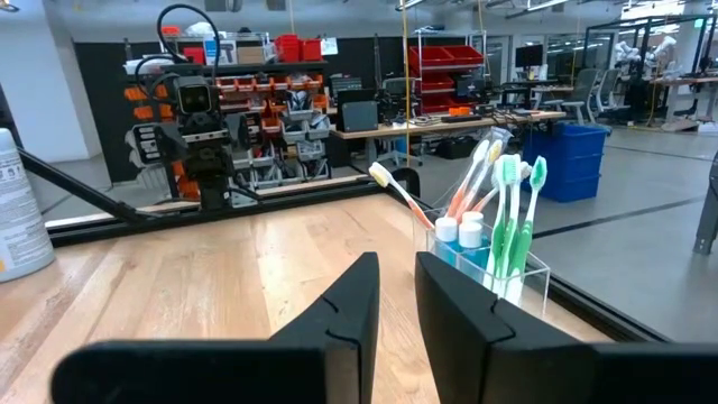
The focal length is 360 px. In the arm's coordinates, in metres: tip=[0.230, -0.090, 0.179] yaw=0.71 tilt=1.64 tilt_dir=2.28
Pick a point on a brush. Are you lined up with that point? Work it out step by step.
Brush: at (379, 173)
Spot straight below the gripper: below the picture
Offset right in the picture ~ 0.010 m
Offset up in the picture ~ 0.351 m
Picture right, in the arm's axes = (cos(yaw), sin(yaw)) = (cos(0.71), sin(0.71)) = (0.758, 0.652)
Picture up, in the arm's axes = (-sin(yaw), cos(yaw)) = (-0.652, 0.758)
Move = offset right * picture right + offset up * picture up = 0.010 * (0.758, 0.652) + 0.351 * (-0.652, 0.758) = (-0.221, 0.273) m
Goal = tip + move = (0.230, -0.090) + (-0.221, 0.273) = (0.009, 0.183) m
Distance to move = sqrt((-0.221)**2 + 0.273**2) = 0.351 m
Lined up (within 0.02 m)? 0.351 >= 0.02, so no
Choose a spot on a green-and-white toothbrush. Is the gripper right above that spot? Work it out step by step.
Green-and-white toothbrush: at (540, 173)
Spot straight below the gripper: below the picture
Offset right in the picture ~ 0.171 m
Offset up in the picture ~ 0.260 m
Picture right, in the arm's axes = (cos(yaw), sin(yaw)) = (cos(0.71), sin(0.71)) = (0.758, 0.652)
Picture up, in the arm's axes = (-sin(yaw), cos(yaw)) = (-0.652, 0.758)
Move = offset right * picture right + offset up * picture up = 0.171 * (0.758, 0.652) + 0.260 * (-0.652, 0.758) = (-0.040, 0.309) m
Goal = tip + move = (0.230, -0.090) + (-0.040, 0.309) = (0.190, 0.219) m
Distance to move = sqrt((-0.040)**2 + 0.309**2) = 0.312 m
Lined up (within 0.02 m)? 0.312 >= 0.02, so no
